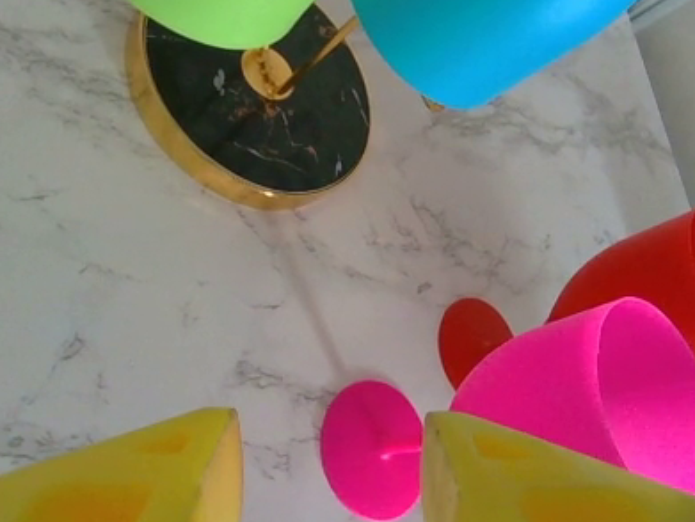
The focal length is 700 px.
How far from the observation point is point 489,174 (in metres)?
0.534

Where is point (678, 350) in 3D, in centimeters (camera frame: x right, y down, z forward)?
(13.9, 3.8, 29.7)

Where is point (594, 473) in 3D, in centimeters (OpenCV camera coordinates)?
(2.6, 2.2, 7.5)

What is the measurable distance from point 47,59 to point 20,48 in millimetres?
13

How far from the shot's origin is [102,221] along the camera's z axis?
0.330 meters

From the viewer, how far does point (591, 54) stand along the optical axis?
0.710 metres

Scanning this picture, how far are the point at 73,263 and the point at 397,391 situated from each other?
0.194 metres

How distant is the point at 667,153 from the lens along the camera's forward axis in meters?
0.745

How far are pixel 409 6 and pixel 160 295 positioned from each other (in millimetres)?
189

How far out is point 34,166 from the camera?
0.317 m

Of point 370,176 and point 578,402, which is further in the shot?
point 370,176

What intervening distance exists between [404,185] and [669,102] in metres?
0.501

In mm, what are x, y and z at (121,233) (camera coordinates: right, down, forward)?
(-109, -13, 334)

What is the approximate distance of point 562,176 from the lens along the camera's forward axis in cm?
59.7

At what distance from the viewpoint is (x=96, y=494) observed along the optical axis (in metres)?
0.071

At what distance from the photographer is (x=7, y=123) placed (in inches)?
12.39

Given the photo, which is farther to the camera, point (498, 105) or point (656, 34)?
point (656, 34)

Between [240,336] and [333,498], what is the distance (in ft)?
0.314

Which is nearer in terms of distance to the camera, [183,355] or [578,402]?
[578,402]

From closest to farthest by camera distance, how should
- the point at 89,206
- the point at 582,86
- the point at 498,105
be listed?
the point at 89,206 < the point at 498,105 < the point at 582,86

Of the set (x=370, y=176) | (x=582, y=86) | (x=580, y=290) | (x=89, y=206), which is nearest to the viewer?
(x=89, y=206)

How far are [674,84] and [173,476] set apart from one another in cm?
86.9

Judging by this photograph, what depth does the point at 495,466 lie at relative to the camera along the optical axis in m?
0.076
